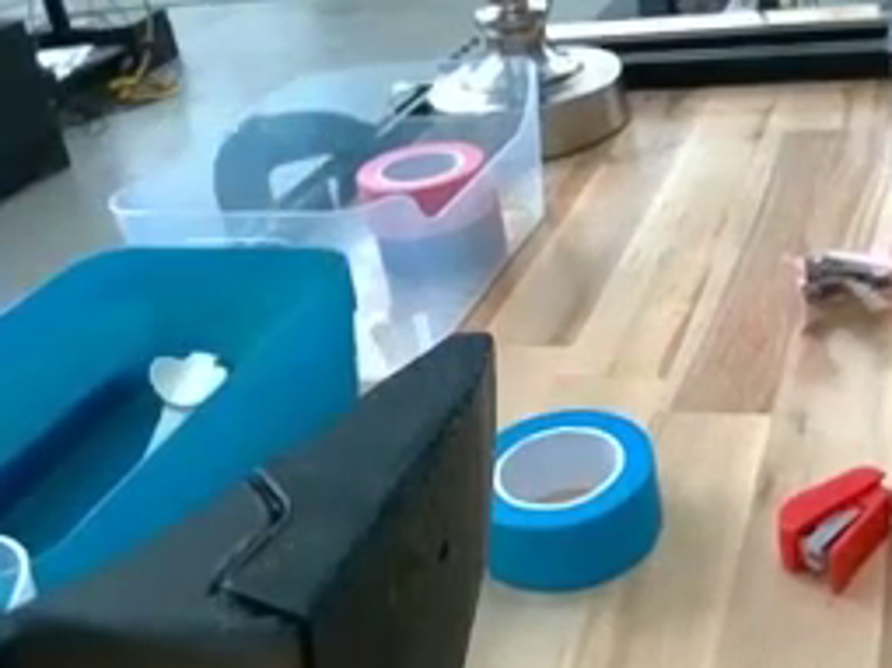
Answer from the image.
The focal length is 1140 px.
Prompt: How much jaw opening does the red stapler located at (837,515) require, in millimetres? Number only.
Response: 27

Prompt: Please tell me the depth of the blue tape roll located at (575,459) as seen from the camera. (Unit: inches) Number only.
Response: 14.9

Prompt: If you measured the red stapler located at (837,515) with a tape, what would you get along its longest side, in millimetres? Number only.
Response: 42

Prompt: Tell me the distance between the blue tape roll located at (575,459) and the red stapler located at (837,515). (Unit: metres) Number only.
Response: 0.088

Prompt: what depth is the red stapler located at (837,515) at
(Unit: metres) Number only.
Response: 0.350

